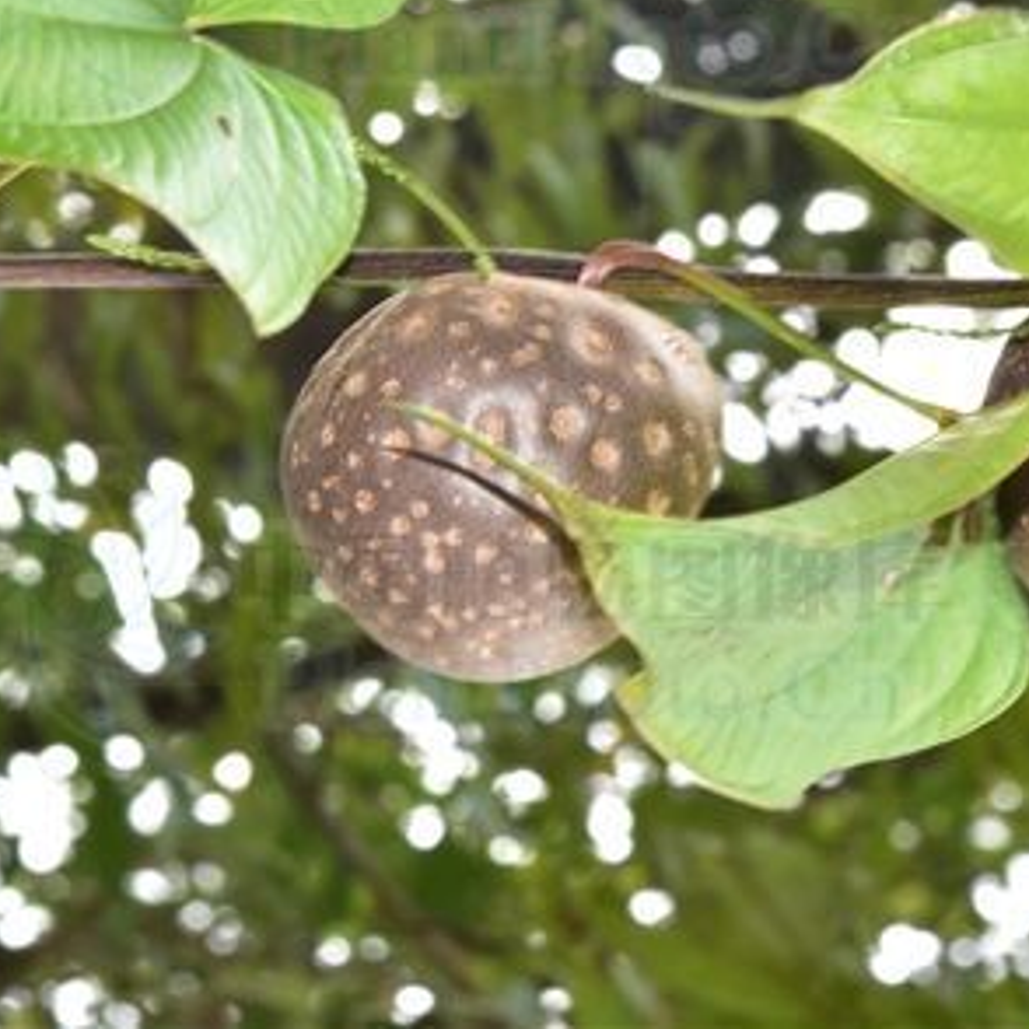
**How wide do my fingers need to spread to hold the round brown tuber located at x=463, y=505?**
4.9 centimetres.

